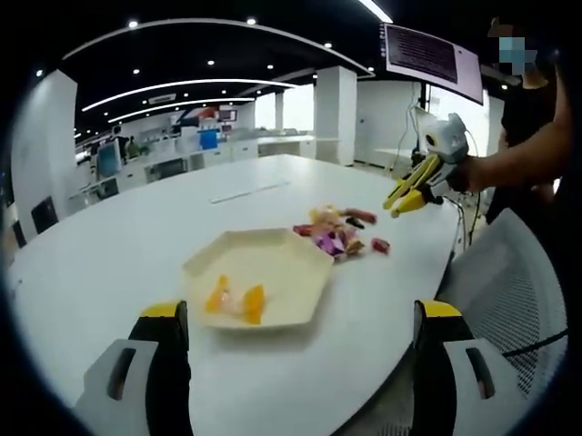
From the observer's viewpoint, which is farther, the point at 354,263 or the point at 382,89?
the point at 382,89

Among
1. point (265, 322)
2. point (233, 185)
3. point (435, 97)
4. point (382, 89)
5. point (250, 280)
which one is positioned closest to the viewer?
point (265, 322)

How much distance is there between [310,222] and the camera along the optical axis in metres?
0.439

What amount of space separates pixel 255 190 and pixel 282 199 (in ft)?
0.423

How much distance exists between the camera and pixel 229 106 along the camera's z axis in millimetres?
5854

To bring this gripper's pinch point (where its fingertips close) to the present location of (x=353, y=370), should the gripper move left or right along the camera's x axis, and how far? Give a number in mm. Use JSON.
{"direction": "right", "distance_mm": 59}

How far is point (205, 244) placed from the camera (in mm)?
349

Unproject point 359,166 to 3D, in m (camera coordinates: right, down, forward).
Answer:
(1.575, -1.402, 4.651)

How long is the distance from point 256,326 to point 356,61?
490.3cm

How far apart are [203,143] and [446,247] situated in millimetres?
2686

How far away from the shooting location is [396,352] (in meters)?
0.159

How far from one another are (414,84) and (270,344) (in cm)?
532.4

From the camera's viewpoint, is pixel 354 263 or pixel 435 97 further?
pixel 435 97

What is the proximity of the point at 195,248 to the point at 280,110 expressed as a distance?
645.4 centimetres

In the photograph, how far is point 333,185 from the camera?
69.5cm

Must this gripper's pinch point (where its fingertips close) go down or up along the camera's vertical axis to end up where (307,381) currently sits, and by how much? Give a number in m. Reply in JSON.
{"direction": "down", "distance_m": 0.108}

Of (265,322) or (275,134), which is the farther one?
(275,134)

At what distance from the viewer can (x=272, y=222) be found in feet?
1.424

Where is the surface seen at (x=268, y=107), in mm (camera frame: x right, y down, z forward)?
(-1018, -3864, 5681)

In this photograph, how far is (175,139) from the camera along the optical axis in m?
1.897

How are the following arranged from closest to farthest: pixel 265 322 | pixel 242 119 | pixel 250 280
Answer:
pixel 265 322, pixel 250 280, pixel 242 119

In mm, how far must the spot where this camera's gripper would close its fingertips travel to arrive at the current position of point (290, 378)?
108

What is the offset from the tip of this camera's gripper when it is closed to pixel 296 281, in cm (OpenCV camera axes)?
(-0.1, 3.6, 14.3)

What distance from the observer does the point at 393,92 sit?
3.611 metres

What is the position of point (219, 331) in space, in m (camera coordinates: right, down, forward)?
(-0.094, 0.132, 0.187)

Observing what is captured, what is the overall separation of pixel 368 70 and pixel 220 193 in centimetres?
488.2

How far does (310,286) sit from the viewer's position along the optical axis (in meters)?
0.258
